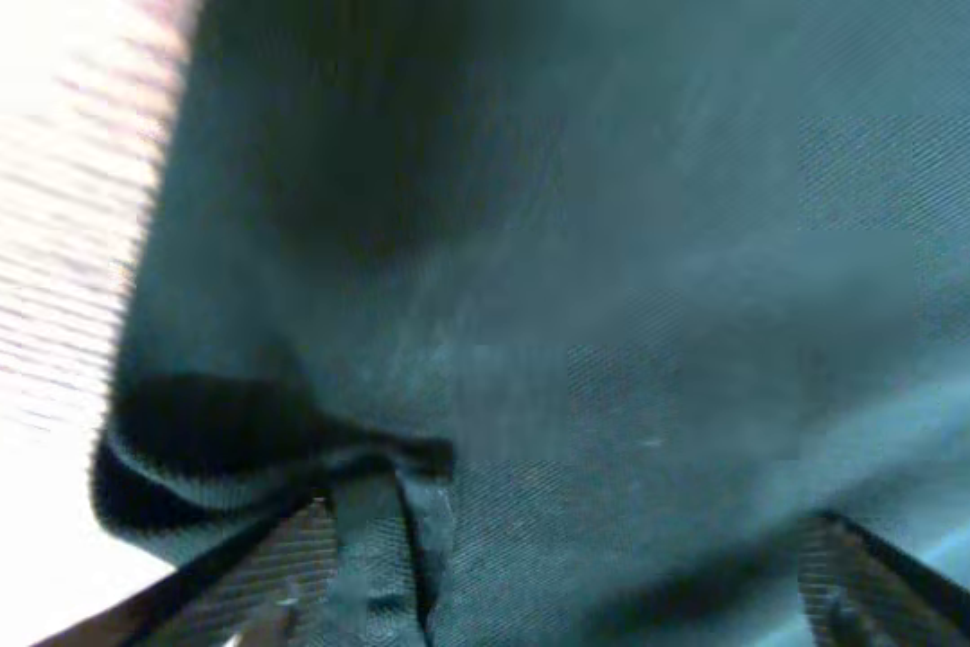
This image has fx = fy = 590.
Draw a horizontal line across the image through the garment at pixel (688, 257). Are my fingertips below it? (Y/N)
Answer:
Y
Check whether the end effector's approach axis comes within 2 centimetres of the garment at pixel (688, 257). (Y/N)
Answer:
N
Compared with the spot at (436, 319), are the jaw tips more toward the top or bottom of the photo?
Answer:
bottom
